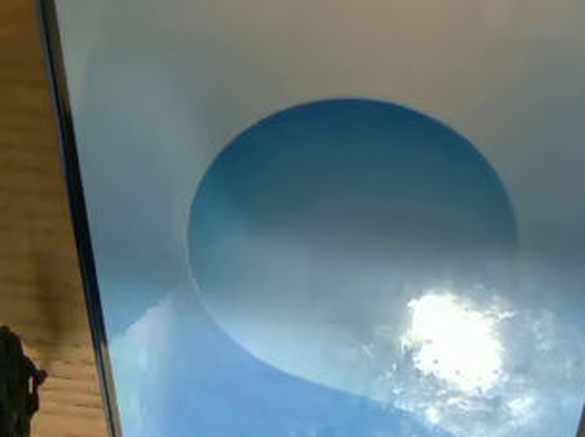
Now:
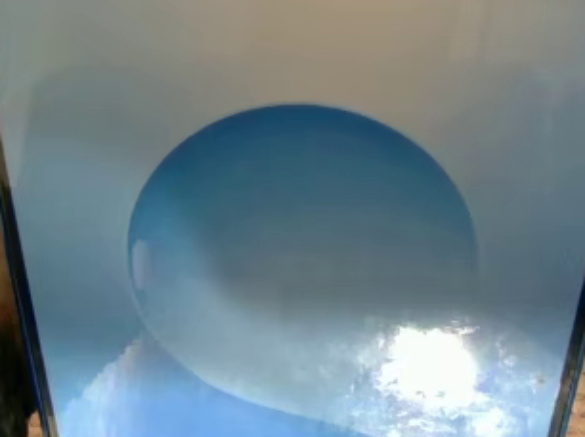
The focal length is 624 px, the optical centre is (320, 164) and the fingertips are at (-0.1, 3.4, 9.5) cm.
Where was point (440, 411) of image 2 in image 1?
[478, 390]
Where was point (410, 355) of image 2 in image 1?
[449, 336]
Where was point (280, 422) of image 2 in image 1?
[323, 396]
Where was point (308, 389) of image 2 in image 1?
[351, 366]
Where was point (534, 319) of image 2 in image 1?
[572, 305]
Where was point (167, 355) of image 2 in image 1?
[217, 328]
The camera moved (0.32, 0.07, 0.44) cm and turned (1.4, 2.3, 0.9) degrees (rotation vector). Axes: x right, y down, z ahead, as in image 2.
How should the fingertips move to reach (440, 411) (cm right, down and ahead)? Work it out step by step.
In image 1: (478, 390)
Lens distortion: small
With the camera's turn undone = (478, 390) rotated by (-1.4, -2.3, -0.9) degrees = (457, 403)
Shift in x = 457 − 440 = 17 px
Pixels from centre = 457 − 320 = 137 px
Depth = (focal length × move right − pixels from centre × move ahead) / shift = (624 × 0.32 − 137 × 0.44) / 17 = (199.68 − 60.28) / 17 = 139.4 / 17 = 8.2 cm
Right of the camera = (x − centre x) × depth / focal length = (440 − 320) × 8.2 / 624 = 1.6 cm
Down from the camera = (y − centre y) × depth / focal length = (411 − 164) × 8.2 / 624 = 3.2 cm
From the fingertips = (right, down, depth) − fingertips = (1.6, 3.2, 8.2) − (-0.1, 3.4, 9.5) = (1.7, -0.2, -1.3) cm
If I closed now, would that point be between the fingertips? yes
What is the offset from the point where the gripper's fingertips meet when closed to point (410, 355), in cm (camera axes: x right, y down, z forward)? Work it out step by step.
In image 1: (449, 336)
Lens distortion: small
With the camera's turn undone = (449, 336) rotated by (-1.4, -2.3, -0.9) degrees = (427, 349)
Shift in x = 427 − 410 = 17 px
Pixels from centre = 427 − 320 = 107 px
Depth = (focal length × move right − pixels from centre × move ahead) / shift = (624 × 0.32 − 107 × 0.44) / 17 = (199.68 − 47.08) / 17 = 152.6 / 17 = 9.0 cm
Right of the camera = (x − centre x) × depth / focal length = (410 − 320) × 9.0 / 624 = 1.3 cm
Down from the camera = (y − centre y) × depth / focal length = (355 − 164) × 9.0 / 624 = 2.8 cm
From the fingertips = (right, down, depth) − fingertips = (1.3, 2.8, 9.0) − (-0.1, 3.4, 9.5) = (1.4, -0.6, -0.5) cm
If I closed now, would that point be between the fingertips? yes
